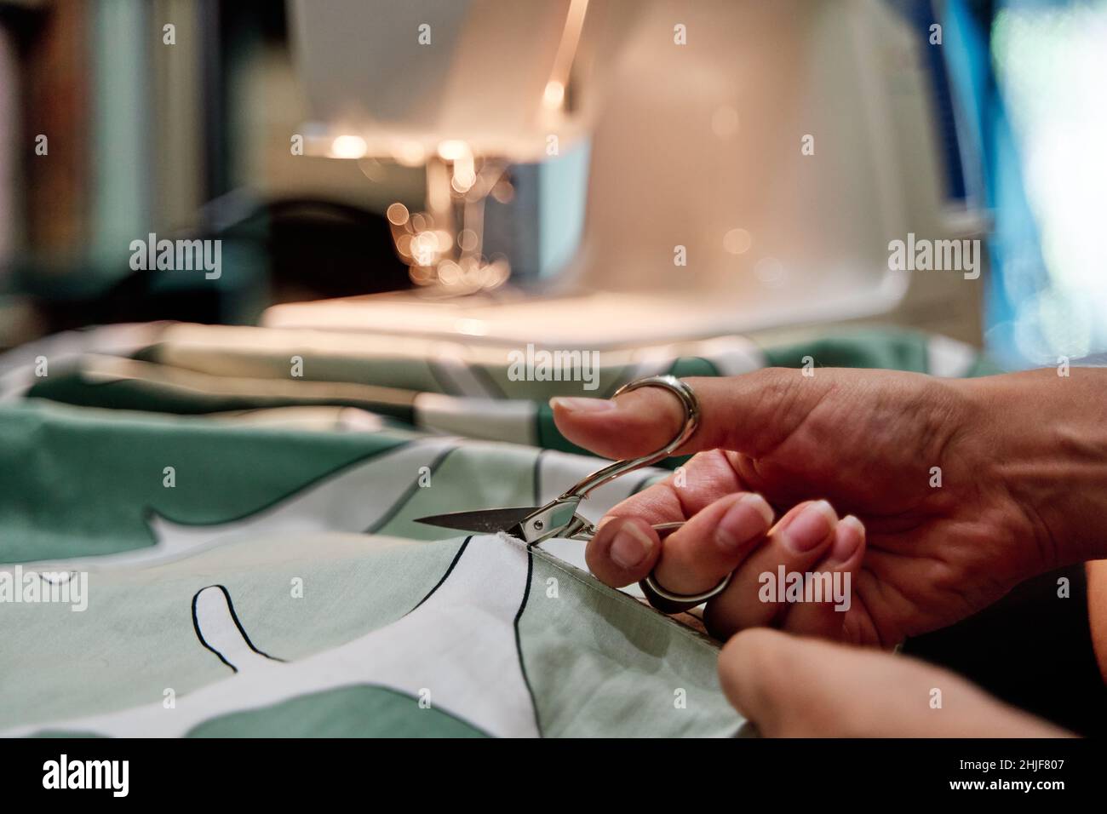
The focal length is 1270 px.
Q: More than 10 cm wide: is that true of the thread snip scissors at column 570, row 500?
[A] No
[B] Yes
A: [A]
Q: How far does the camera sit from the thread snip scissors at column 570, row 500?
[A] 7 cm
[B] 15 cm
[C] 3 cm
[D] 31 cm
A: [D]
